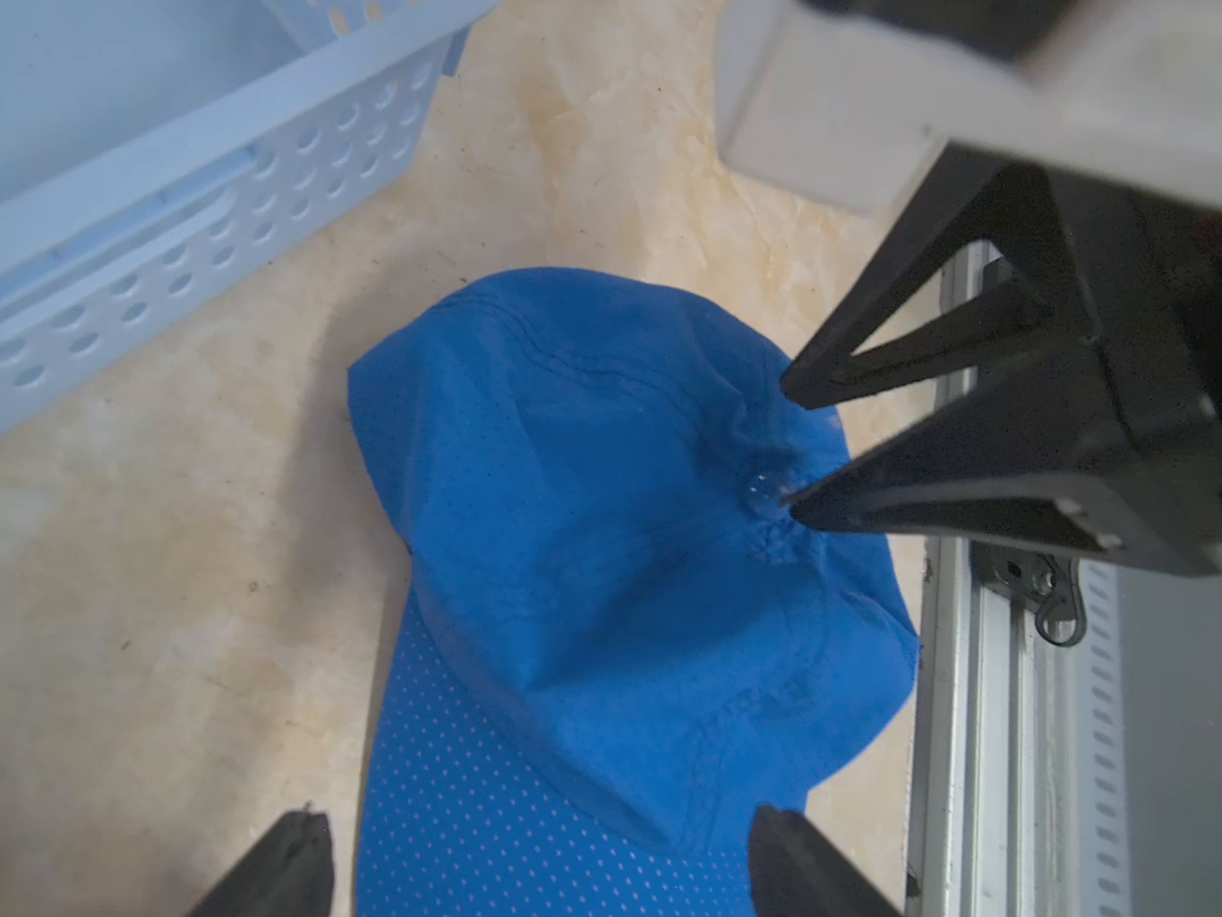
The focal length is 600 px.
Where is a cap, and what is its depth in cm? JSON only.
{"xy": [575, 522], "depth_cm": 15.8}
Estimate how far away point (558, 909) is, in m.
0.172
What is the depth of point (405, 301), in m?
0.214
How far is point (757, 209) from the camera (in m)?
0.300
